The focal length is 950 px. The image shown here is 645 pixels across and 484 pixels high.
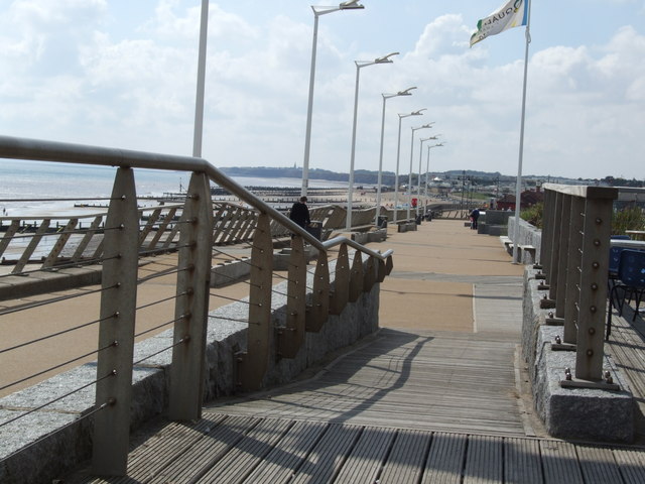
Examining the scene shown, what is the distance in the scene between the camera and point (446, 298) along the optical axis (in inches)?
688

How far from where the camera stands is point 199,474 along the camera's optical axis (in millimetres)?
3510

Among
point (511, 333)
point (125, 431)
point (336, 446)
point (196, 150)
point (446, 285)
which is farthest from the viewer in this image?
point (446, 285)

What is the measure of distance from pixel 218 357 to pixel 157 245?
14.2 metres

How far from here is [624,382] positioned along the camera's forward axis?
4629 mm

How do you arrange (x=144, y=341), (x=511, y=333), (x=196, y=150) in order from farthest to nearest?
(x=196, y=150), (x=511, y=333), (x=144, y=341)

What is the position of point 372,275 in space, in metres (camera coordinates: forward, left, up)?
(11.20, -0.59, -0.40)

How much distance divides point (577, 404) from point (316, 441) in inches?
47.7

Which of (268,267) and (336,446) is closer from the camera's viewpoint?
(336,446)

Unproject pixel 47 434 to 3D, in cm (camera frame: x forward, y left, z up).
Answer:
(319, 93, -65)

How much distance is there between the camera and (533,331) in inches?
279

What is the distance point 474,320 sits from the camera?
48.0ft

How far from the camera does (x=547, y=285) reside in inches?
320

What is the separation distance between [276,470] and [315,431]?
0.56 m

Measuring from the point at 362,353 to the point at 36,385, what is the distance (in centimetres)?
552

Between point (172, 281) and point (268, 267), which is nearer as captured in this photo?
point (268, 267)

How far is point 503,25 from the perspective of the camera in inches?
1128

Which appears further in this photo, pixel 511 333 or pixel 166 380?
pixel 511 333

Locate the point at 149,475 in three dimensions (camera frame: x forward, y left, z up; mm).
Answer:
(3430, 627, -846)

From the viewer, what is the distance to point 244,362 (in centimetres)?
540

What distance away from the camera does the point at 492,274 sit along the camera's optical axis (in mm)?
23203

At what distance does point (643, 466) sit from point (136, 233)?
2230mm

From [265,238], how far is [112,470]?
7.02ft
